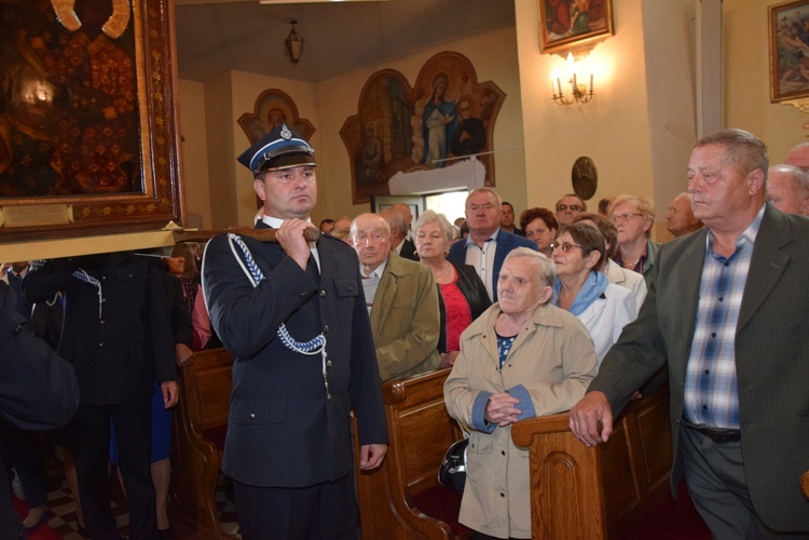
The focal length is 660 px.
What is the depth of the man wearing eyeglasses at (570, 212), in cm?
629.3
